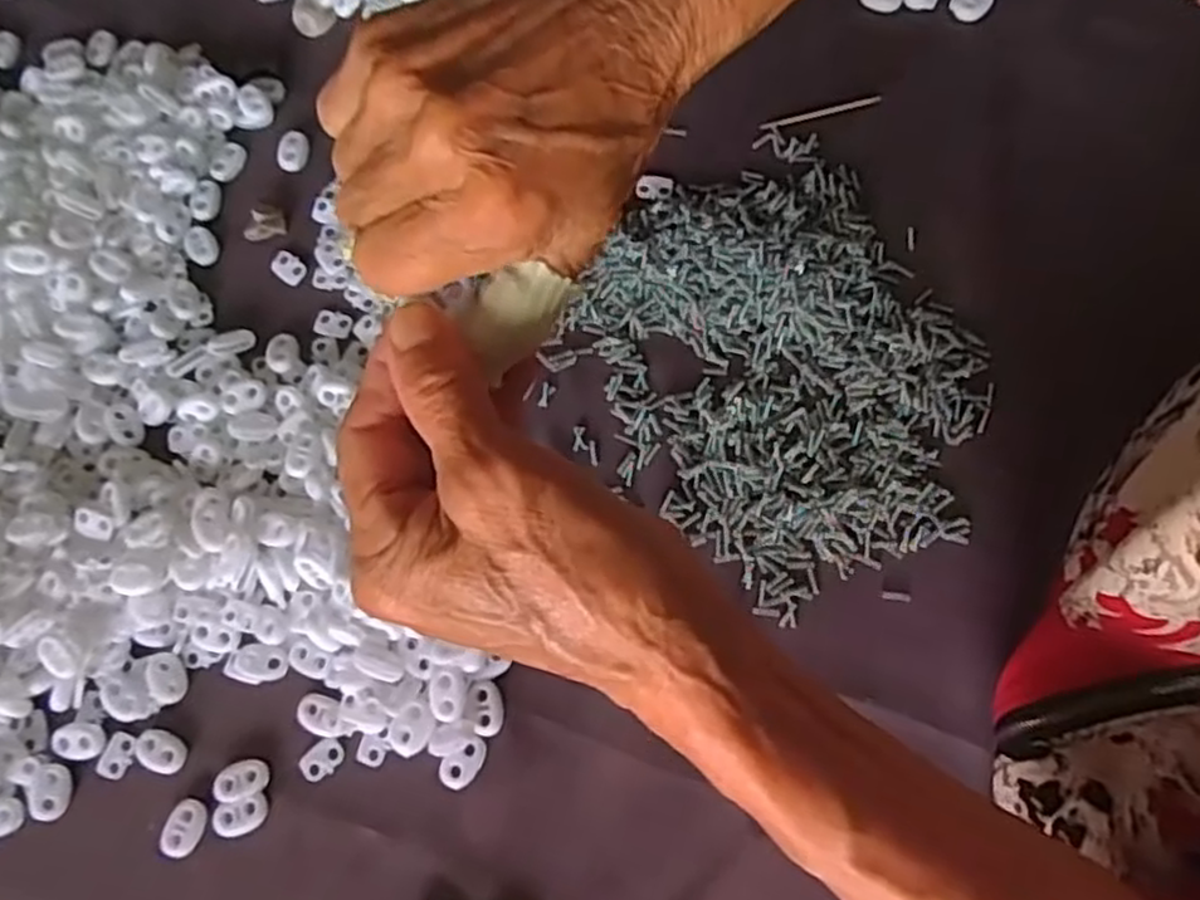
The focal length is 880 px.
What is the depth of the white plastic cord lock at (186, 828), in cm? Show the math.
Opposite edges: (199, 800), (170, 858)
True size ~ 2.7 cm
Apparent size = sqrt((199 - 170)**2 + (858 - 800)**2) = 65 px
Distance from the camera = focal length * true size / apparent size = 880 * 2.7 / 65 = 36.6 cm
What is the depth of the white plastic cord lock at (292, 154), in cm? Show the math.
Opposite edges: (292, 129), (292, 173)
True size ~ 2.3 cm
Apparent size = 173 - 129 = 44 px
Distance from the camera = focal length * true size / apparent size = 880 * 2.3 / 44 = 46.0 cm
